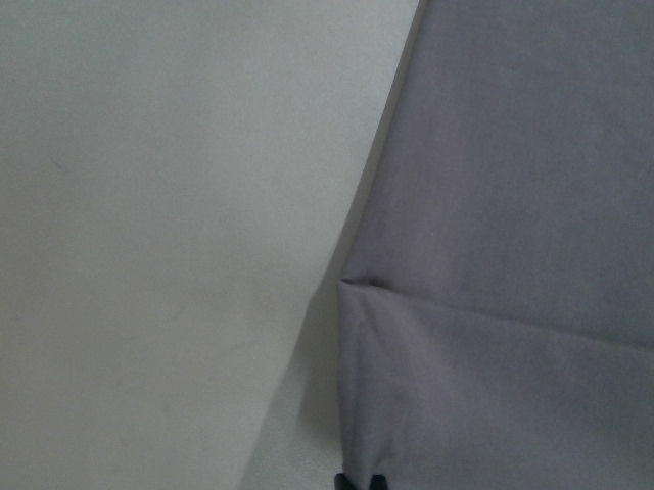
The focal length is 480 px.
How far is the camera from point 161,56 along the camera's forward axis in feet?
0.678

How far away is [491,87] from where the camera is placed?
0.216m

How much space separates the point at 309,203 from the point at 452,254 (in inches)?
2.61

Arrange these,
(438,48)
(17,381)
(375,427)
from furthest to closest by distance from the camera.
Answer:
(438,48) → (17,381) → (375,427)

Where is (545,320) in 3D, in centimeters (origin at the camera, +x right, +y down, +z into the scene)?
(9.5, 3.2, 20.7)

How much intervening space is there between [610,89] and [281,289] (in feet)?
0.580

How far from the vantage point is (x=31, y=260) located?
0.197 meters

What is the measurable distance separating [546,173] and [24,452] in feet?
0.827

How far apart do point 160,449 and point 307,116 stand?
0.154 meters

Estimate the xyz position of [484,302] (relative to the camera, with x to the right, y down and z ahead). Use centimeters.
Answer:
(6.8, 2.4, 20.6)

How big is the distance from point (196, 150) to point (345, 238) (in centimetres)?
7.5

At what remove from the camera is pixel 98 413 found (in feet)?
0.640

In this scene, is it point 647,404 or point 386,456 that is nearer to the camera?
point 386,456

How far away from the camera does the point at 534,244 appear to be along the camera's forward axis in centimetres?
21.1

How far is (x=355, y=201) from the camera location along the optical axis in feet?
0.686

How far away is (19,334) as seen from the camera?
19.5 centimetres

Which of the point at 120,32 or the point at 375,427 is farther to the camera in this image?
the point at 120,32

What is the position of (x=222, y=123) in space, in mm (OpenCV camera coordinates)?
(-46, -54, 207)

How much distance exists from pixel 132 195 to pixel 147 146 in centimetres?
2.2

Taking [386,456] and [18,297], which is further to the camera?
[18,297]

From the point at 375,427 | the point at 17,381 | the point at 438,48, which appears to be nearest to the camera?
the point at 375,427

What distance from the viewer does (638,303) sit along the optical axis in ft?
0.687

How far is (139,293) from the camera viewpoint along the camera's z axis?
0.654ft
